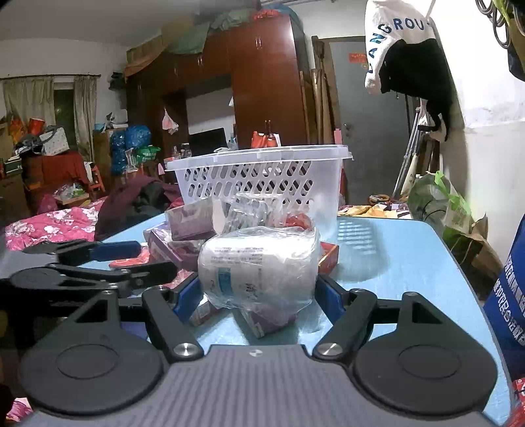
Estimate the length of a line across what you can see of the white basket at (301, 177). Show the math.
Physical size ≈ 22.0 cm
Edges: (191, 157), (339, 192)
Size in the image = √((339 − 191)² + (192 − 157)²) = 152 px
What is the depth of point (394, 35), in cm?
81.4
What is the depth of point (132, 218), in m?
1.09
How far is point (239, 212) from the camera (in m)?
0.25
